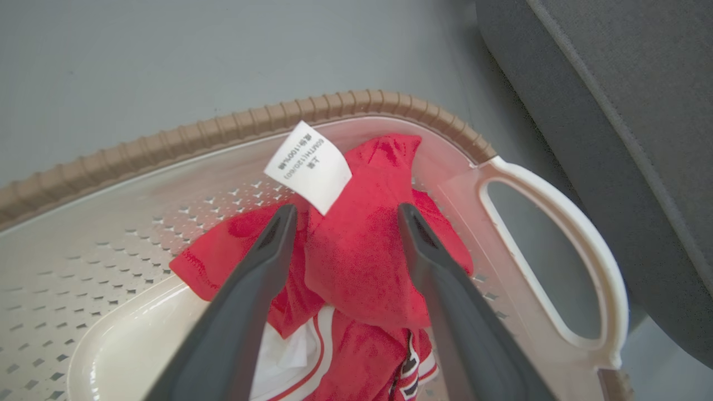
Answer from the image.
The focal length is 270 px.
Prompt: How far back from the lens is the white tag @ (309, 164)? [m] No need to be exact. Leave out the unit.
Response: 0.10

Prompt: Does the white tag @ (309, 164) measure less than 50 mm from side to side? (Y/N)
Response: Y

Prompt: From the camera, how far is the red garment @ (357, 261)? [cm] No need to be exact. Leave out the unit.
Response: 11

